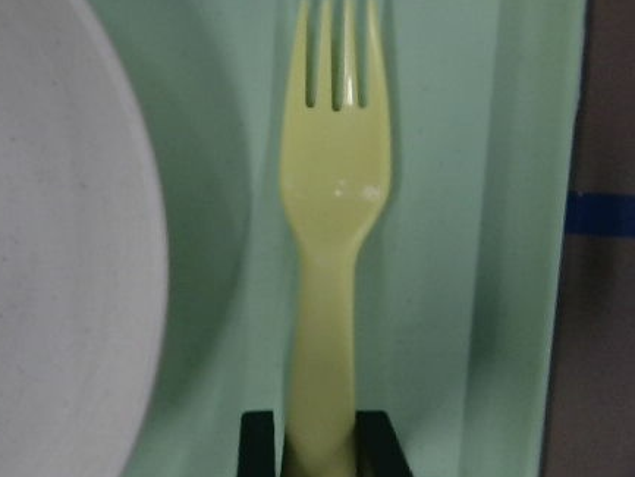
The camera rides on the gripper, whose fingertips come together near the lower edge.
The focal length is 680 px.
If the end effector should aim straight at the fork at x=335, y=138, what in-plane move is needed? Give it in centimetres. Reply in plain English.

0.5 centimeters right and 7.4 centimeters up to line up with the fork at x=335, y=138.

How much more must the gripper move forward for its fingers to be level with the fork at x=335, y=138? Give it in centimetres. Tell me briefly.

Still 0.6 centimeters.

